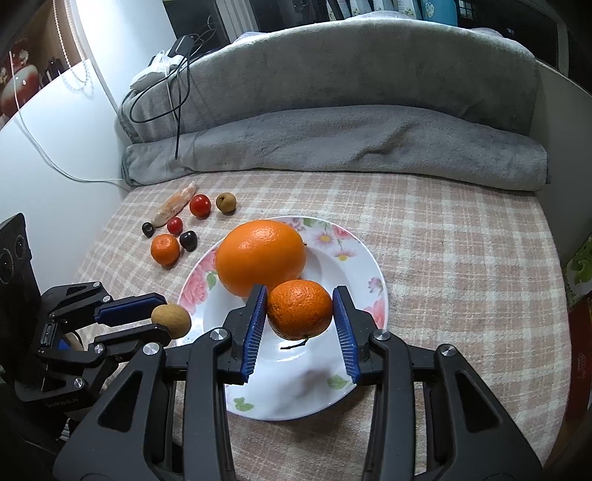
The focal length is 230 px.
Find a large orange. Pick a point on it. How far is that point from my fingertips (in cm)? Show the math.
Where the fingertips would meet: pixel (299, 296), depth ≈ 12.9 cm
Large orange: pixel (266, 252), depth ≈ 16.2 cm
Forward = object depth − fingertip depth = 16.2 − 12.9 = 3.3 cm
Right of the fingertips ≈ -2.3 cm
Down from the fingertips ≈ -2.3 cm
Total distance = √(forward² + right² + down²) = √(3.3² + (-2.3)² + (-2.3)²) = 4.6 cm
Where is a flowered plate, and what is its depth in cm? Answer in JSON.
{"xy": [295, 383], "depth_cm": 13.7}
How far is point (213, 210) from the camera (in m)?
0.31
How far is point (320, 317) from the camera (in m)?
0.11
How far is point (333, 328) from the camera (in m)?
0.16
